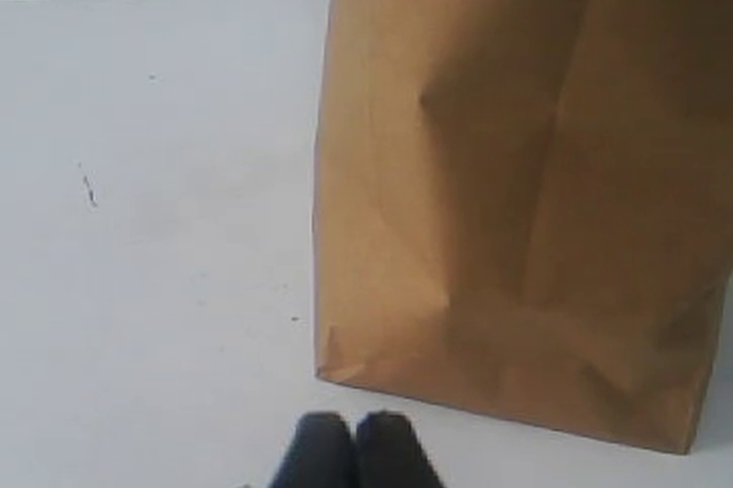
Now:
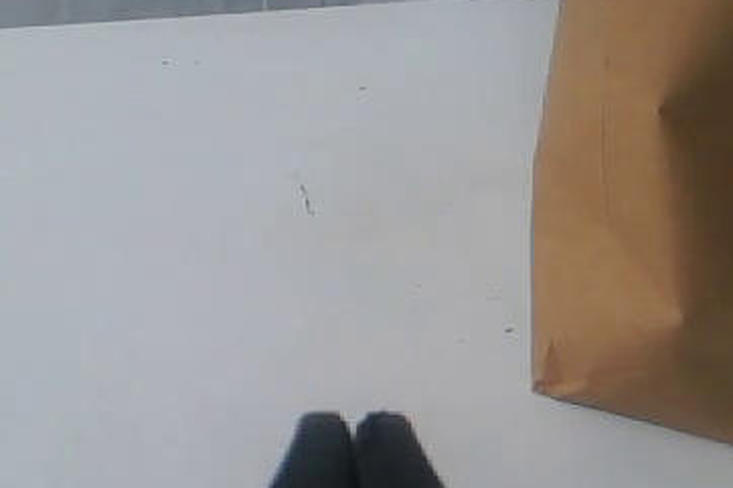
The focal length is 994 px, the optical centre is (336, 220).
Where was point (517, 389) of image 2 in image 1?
[301, 376]
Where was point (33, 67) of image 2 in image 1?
out of view
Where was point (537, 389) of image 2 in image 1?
[320, 375]
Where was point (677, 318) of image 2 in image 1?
[444, 301]
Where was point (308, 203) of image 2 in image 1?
[94, 196]
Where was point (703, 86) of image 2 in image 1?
[458, 77]
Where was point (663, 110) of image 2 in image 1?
[423, 100]
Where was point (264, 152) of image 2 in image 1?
[47, 143]
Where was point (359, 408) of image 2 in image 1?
[140, 404]
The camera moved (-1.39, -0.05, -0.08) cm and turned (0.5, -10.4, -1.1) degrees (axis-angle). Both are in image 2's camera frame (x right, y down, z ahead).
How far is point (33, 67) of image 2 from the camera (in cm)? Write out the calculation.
Match in image 1: out of view, so can't triangulate
Depth by eye ≈ 66.0 cm
